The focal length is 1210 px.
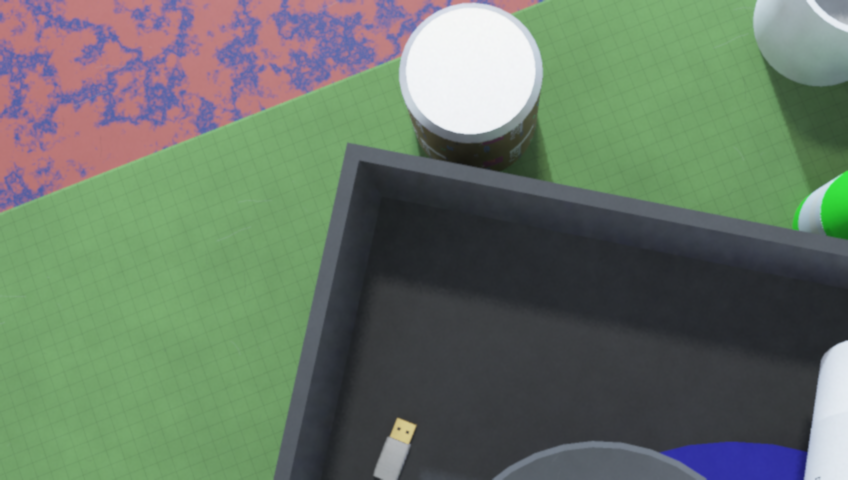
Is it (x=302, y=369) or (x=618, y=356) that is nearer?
(x=302, y=369)

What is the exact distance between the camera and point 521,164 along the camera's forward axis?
0.727 meters

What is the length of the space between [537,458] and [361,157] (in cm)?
17.6

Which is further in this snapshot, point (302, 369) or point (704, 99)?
point (704, 99)

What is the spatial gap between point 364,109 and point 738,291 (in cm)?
24.7

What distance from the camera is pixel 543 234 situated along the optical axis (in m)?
0.717

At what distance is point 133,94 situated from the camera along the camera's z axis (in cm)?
166.0

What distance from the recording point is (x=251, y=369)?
723 mm

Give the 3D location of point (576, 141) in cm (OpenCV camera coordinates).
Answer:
(9.1, -5.9, 72.7)

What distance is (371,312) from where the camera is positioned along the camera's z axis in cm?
71.8

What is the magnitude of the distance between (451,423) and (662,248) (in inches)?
6.24

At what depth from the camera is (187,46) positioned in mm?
1664

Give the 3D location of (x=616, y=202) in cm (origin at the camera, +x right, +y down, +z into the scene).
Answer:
(9.5, -1.9, 60.0)

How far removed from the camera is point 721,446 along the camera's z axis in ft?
2.273

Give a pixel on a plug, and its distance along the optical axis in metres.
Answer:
(395, 450), 0.700 metres

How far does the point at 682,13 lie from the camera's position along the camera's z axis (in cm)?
73.2

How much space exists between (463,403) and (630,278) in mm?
122

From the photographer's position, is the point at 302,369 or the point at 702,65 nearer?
the point at 302,369
